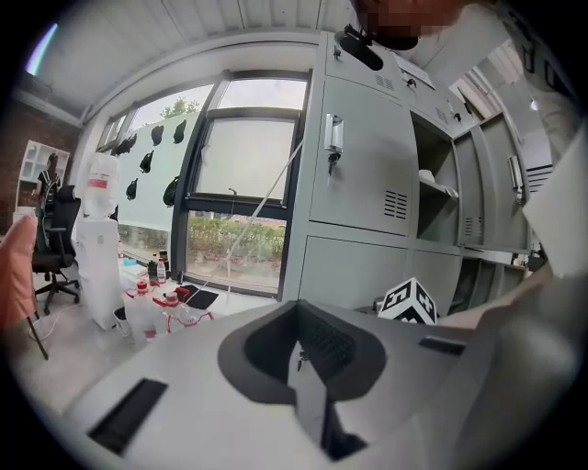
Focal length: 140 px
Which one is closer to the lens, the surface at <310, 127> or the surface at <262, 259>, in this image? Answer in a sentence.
In the depth comparison of the surface at <310, 127> and the surface at <262, 259>, the closer one is the surface at <310, 127>.
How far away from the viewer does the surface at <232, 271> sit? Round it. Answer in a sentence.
The distance from the camera to the surface at <232, 271> is 104 centimeters.
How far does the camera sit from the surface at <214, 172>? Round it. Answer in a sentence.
The estimated depth of the surface at <214, 172> from the camera is 99 centimeters.
